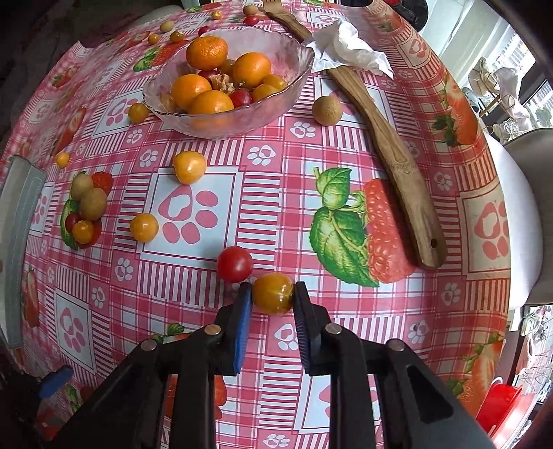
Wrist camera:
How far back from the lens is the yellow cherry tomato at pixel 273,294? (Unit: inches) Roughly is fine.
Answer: approximately 4 inches
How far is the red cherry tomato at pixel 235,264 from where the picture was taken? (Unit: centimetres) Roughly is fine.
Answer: approximately 12 centimetres
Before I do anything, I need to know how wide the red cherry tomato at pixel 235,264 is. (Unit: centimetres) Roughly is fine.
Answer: approximately 2 centimetres
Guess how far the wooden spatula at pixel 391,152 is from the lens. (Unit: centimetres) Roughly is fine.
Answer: approximately 14 centimetres
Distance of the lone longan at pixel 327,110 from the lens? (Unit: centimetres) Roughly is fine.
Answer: approximately 13 centimetres
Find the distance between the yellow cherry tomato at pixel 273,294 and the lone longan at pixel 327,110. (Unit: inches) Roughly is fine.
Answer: approximately 5 inches
